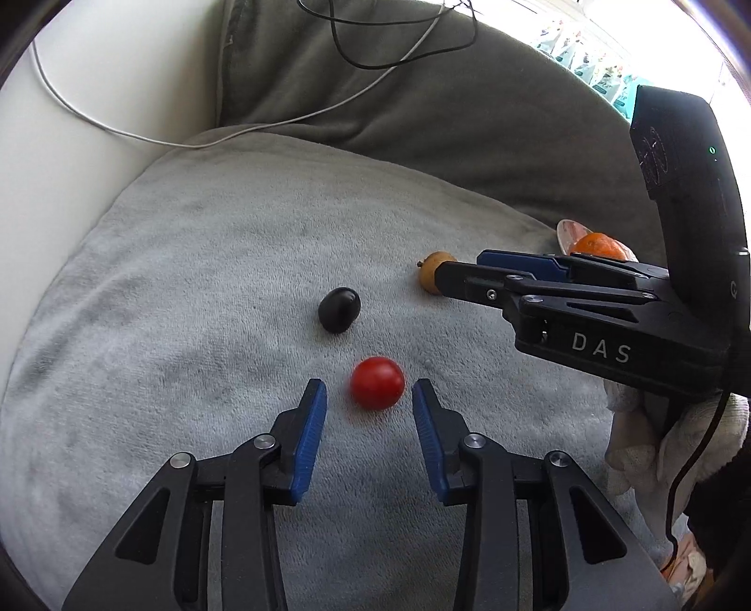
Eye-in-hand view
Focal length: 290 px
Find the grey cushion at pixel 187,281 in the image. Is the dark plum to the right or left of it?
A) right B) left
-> A
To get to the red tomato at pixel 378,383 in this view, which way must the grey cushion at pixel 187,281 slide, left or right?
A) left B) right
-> B
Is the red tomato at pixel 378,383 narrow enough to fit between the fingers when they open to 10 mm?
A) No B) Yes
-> A
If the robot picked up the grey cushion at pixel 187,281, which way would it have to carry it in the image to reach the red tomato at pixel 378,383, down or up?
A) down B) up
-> A
